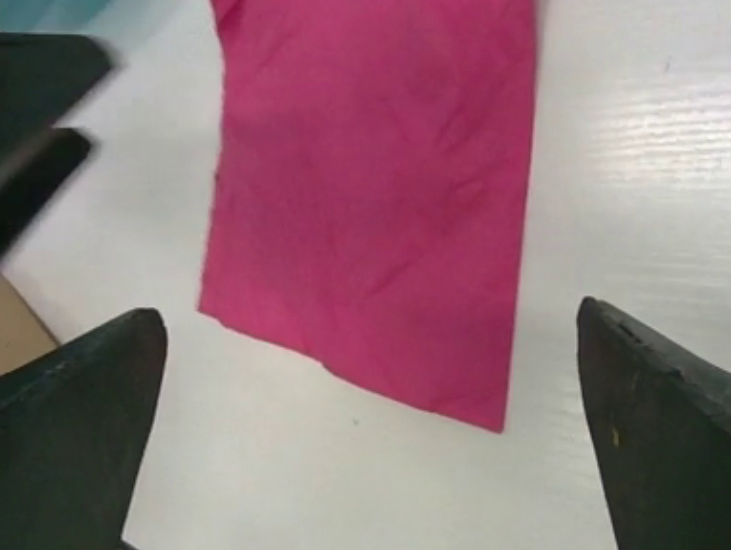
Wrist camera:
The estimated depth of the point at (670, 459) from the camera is 0.100 metres.
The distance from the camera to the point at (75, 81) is 0.236 metres.
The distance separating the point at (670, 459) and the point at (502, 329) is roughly 0.198 metres.
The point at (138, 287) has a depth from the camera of 0.497 metres.
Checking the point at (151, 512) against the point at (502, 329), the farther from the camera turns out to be the point at (151, 512).
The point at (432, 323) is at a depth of 0.323 metres.
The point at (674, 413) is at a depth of 0.098 metres.
